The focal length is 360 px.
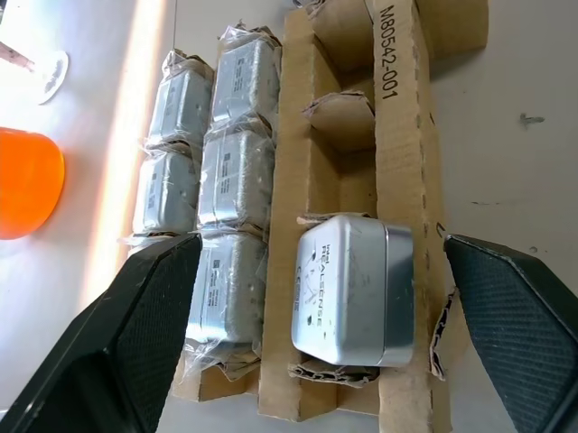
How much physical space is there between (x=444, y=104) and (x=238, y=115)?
8.7 cm

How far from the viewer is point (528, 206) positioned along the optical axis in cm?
12.5

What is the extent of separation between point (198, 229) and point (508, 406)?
0.11m

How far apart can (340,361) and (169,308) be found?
0.04 metres

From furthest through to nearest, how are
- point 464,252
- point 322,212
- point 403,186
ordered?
point 322,212 → point 403,186 → point 464,252

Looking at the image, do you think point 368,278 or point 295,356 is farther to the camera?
point 295,356

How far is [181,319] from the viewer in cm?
8.3

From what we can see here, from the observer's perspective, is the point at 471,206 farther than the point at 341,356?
Yes

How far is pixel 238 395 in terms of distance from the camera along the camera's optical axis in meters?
0.15

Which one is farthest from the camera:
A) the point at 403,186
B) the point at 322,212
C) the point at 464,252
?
the point at 322,212

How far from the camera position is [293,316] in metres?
0.11

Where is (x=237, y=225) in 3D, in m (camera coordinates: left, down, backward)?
(0.019, 0.003, -0.132)

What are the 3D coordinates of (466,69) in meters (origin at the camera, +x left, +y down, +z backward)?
(-0.075, -0.063, -0.150)

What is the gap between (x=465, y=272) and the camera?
0.284ft

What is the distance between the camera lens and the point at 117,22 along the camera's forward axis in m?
0.32

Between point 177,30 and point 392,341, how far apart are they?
0.27m

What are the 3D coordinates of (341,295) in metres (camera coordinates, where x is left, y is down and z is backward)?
(-0.013, 0.020, -0.091)

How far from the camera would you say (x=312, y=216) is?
0.13m

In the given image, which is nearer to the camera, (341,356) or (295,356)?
(341,356)

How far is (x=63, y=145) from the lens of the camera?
1.061 feet

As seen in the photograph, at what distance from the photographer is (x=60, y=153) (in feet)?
1.04

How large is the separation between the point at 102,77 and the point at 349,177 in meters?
0.27
